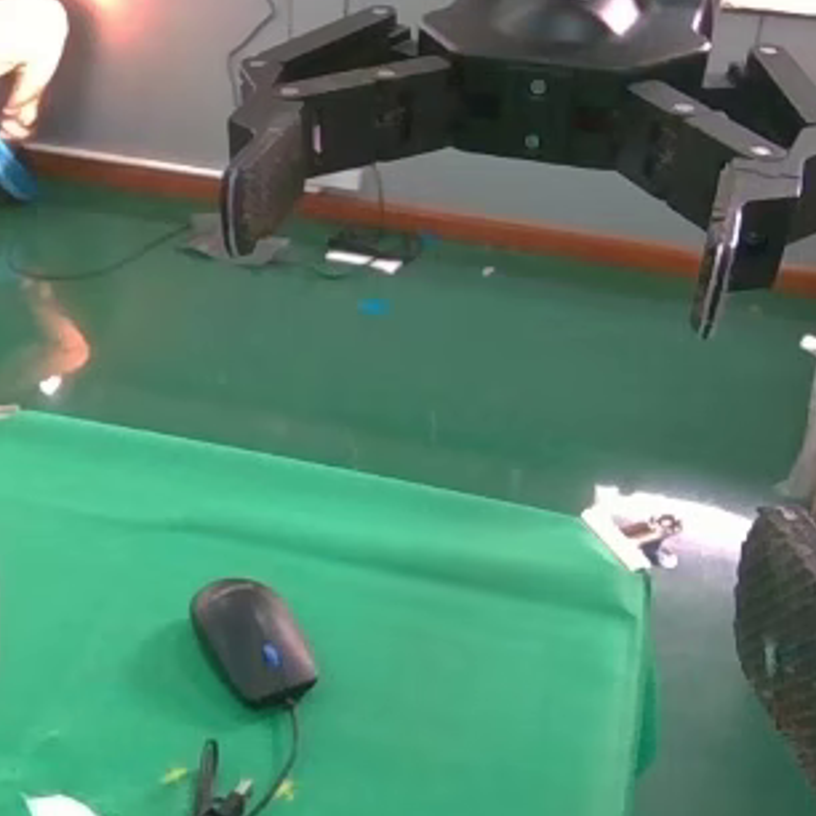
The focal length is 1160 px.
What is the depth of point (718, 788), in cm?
155.2
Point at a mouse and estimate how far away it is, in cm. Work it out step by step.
Position in the image: (241, 617)
Edges: (213, 664), (295, 619)
Span in the image = √((295 - 213)² + (664 - 619)²) = 94 px
Actual span ≈ 6.0 cm
Distance from the camera = focal length × actual span / span in the image = 1160 × 6.0 / 94 = 74.0 cm
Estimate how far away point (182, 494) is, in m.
0.885
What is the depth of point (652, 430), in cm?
270.5
